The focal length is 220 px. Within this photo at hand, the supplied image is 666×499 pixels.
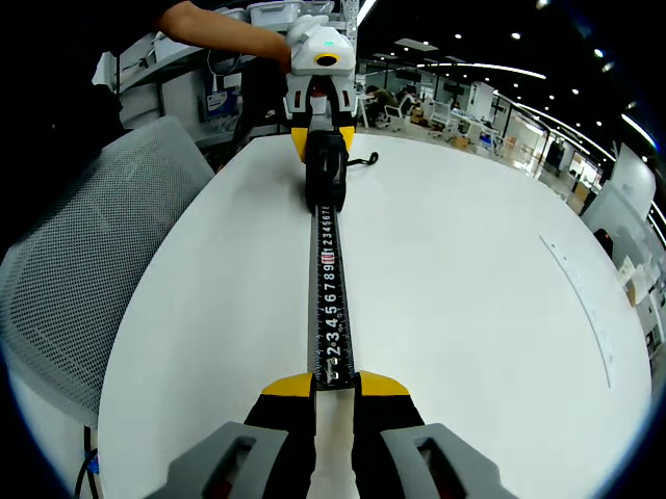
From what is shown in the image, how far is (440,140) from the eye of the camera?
3318 mm

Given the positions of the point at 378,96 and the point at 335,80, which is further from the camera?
the point at 378,96

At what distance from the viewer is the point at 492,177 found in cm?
43.2

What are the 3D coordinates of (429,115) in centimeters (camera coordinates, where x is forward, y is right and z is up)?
(349.6, 193.1, 309.0)

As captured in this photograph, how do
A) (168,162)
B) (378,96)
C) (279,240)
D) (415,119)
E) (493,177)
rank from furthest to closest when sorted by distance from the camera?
(415,119) > (378,96) > (493,177) > (168,162) > (279,240)

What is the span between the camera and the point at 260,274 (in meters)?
0.18

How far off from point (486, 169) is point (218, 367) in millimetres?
699

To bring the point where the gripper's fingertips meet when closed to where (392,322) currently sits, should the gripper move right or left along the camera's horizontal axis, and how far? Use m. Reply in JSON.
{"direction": "right", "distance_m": 0.039}

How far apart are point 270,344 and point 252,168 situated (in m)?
0.33

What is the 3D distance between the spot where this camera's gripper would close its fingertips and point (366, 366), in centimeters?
2.0

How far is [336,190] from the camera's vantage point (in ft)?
0.77

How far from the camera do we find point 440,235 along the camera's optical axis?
0.23 meters

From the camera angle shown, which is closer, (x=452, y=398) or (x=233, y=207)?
(x=452, y=398)

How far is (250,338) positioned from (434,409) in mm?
137

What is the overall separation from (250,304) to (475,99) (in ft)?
19.92

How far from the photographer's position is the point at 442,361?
0.14 m

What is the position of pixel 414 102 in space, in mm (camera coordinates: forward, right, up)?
(3513, 1668, 3450)

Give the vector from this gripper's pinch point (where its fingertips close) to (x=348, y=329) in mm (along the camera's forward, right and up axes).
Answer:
(15, 4, 20)

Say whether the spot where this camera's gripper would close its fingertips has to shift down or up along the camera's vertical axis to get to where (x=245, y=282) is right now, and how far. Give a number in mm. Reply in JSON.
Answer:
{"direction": "up", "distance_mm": 47}

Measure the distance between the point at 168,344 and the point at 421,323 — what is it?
0.20m

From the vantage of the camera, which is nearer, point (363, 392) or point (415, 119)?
point (363, 392)

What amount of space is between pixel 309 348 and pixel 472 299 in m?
0.15

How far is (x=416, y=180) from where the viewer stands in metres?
0.34

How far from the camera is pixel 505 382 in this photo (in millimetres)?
118

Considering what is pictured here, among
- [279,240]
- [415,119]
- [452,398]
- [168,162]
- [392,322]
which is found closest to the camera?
[452,398]

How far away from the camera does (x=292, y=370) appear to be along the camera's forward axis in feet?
0.43

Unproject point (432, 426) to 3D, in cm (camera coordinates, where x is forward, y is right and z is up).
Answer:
(5.2, 3.1, -5.2)
